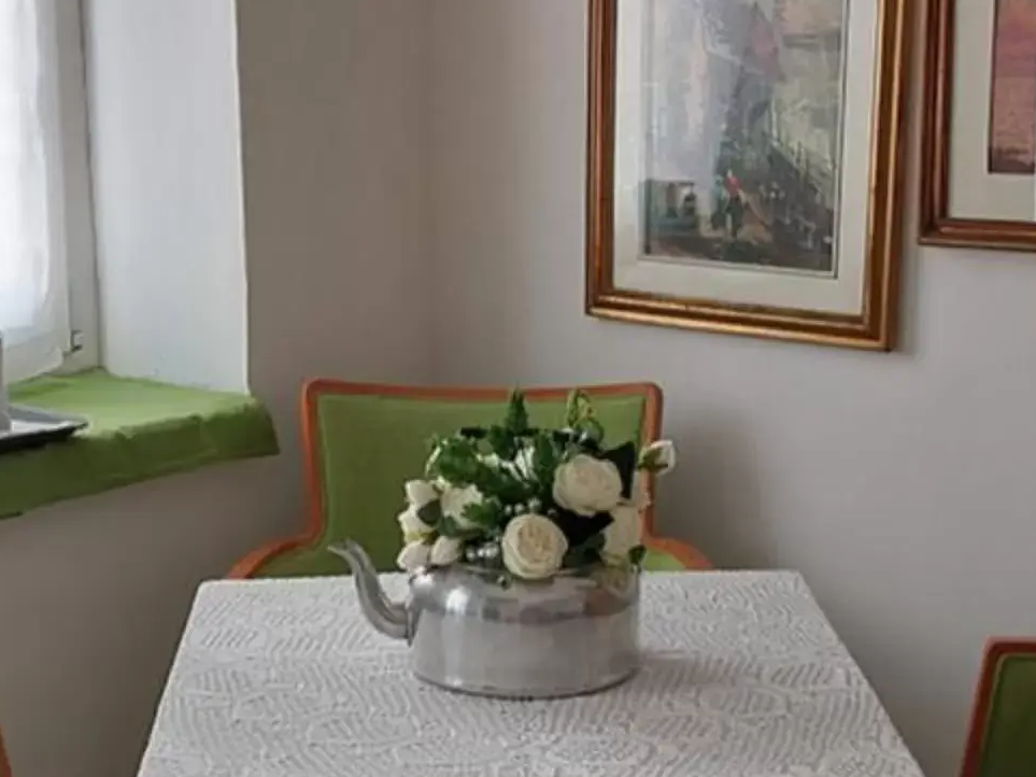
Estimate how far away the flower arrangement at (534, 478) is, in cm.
219.3
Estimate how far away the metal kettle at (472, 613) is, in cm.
220.5
